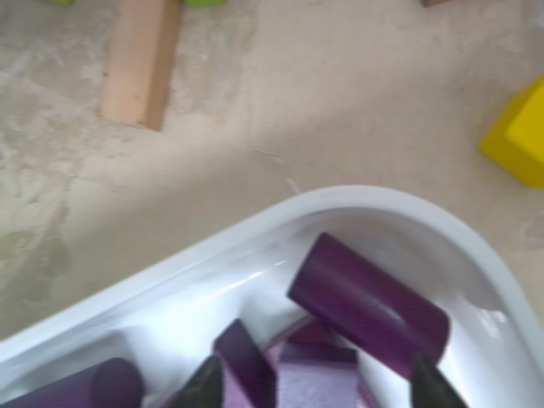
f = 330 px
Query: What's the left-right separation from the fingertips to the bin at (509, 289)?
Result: Looks like 50 mm to the right.
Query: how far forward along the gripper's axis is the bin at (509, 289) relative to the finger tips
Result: 6 mm in the pointing direction.
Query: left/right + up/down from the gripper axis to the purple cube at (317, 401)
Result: Move 1 mm to the left and 38 mm down.
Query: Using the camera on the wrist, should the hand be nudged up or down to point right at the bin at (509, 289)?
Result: The gripper should go up.
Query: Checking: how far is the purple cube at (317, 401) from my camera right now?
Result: 130 mm from the camera.
